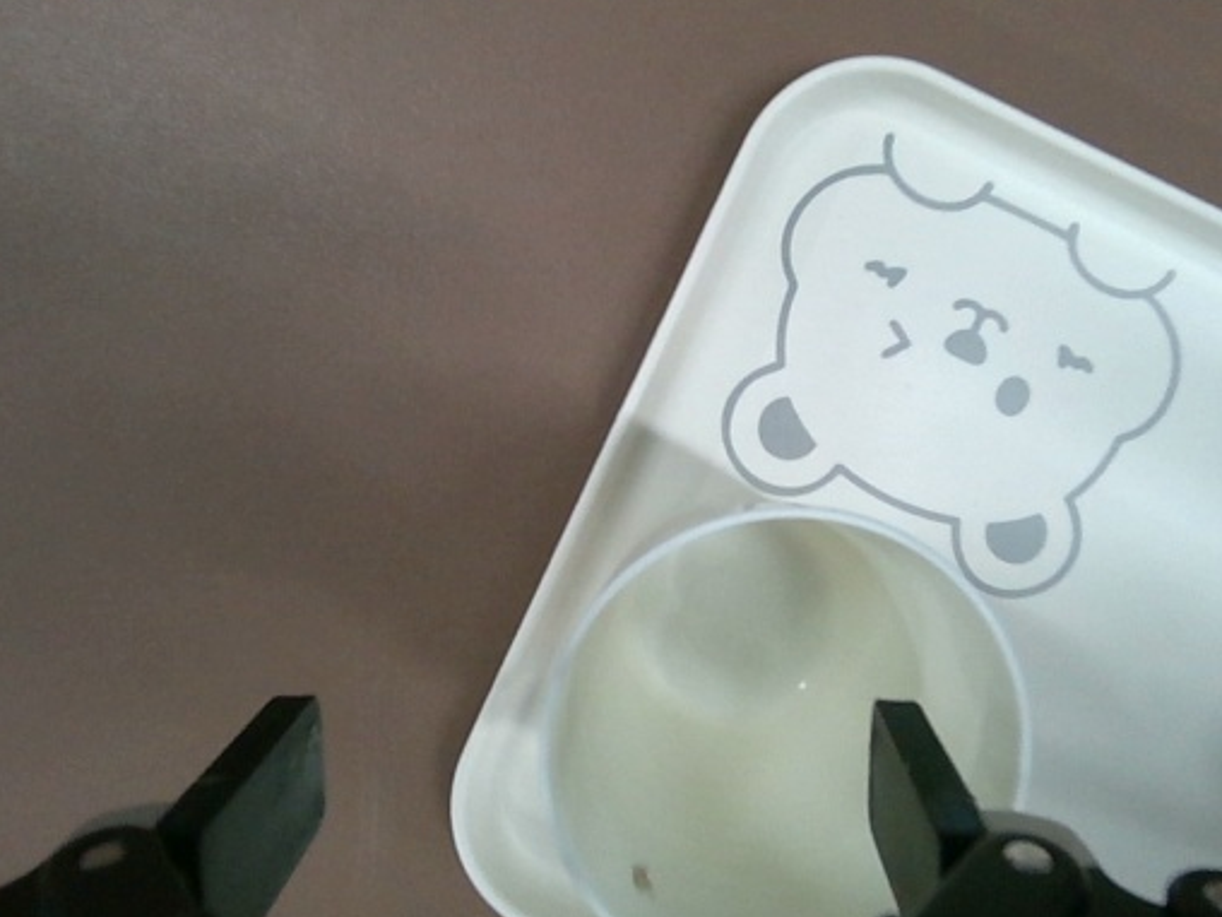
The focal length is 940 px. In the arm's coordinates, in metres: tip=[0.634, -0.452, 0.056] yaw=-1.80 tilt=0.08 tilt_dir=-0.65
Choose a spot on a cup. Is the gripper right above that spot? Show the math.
Cup: at (720, 682)
Going straight down, the gripper lands at: (603, 664)
Error right in the image ≈ 0.027 m
Error up in the image ≈ -0.007 m
Image right, in the arm's axes = (cos(yaw), sin(yaw)) = (cos(-1.80), sin(-1.80)) = (-0.227, -0.974)
Image up, in the arm's axes = (-sin(yaw), cos(yaw)) = (0.974, -0.227)
Move = error right × image right + error up × image up = 0.027 × (-0.227, -0.974) + (-0.007) × (0.974, -0.227) = (-0.013, -0.025) m
Target = tip + move = (0.634, -0.452) + (-0.013, -0.025) = (0.621, -0.477) m
Length of the move = √((-0.013)² + (-0.025)²) = 0.028 m
Lined up (within 0.02 m)? 0.028 ≥ 0.02, so no
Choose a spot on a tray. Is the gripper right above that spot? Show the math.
Tray: at (953, 328)
Going straight down, the gripper lands at: (603, 664)
Error right in the image ≈ 0.086 m
Error up in the image ≈ 0.077 m
Image right, in the arm's axes = (cos(yaw), sin(yaw)) = (cos(-1.80), sin(-1.80)) = (-0.227, -0.974)
Image up, in the arm's axes = (-sin(yaw), cos(yaw)) = (0.974, -0.227)
Move = error right × image right + error up × image up = 0.086 × (-0.227, -0.974) + 0.077 × (0.974, -0.227) = (0.055, -0.101) m
Target = tip + move = (0.634, -0.452) + (0.055, -0.101) = (0.689, -0.553) m
Length of the move = √(0.055² + (-0.101)²) = 0.115 m
Lined up (within 0.02 m)? 0.115 ≥ 0.02, so no
